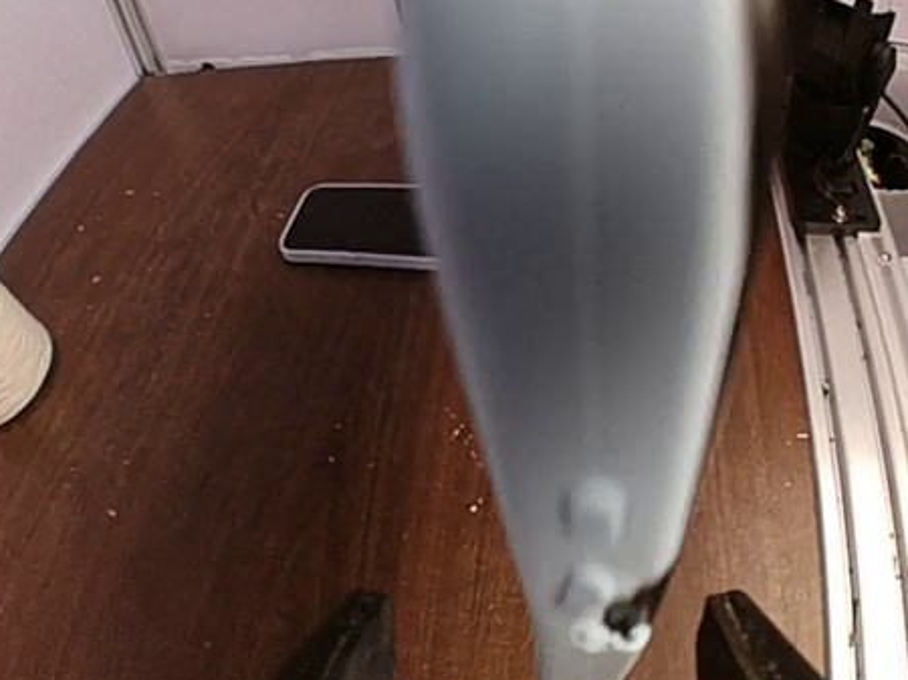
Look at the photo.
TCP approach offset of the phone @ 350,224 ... 15.5 inches
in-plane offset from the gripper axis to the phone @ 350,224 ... Left 5.7 inches, down 3.1 inches
